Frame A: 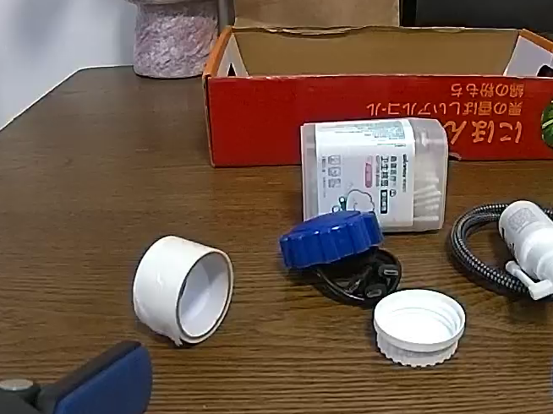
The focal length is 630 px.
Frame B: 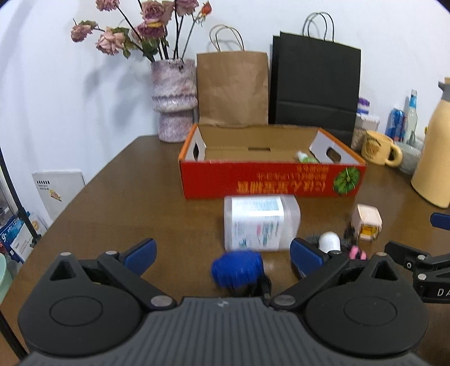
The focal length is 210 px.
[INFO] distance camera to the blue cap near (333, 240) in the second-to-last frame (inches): 12.4
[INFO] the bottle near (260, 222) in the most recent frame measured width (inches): 3.4
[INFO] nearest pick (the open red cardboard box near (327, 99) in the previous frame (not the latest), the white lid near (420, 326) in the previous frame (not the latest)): white lid
